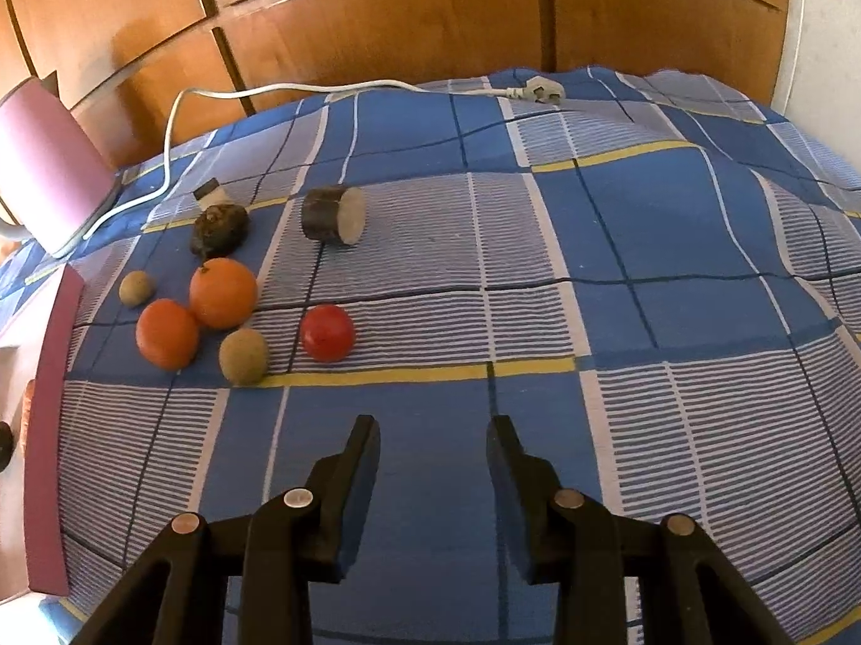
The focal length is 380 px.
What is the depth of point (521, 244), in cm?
20.5
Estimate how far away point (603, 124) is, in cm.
23.0
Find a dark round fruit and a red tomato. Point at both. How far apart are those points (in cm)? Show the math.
Dark round fruit: pixel (220, 228), depth ≈ 22.8 cm
Red tomato: pixel (327, 333), depth ≈ 16.2 cm
Gap across the image ≈ 12.1 cm
Depth gap = 22.8 − 16.2 = 6.6 cm
Distance = √(gap across the image² + depth gap²) = √(12.1² + 6.6²) = 13.8 cm
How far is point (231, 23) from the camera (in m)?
0.310
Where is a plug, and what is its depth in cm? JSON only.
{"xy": [538, 91], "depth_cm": 28.9}
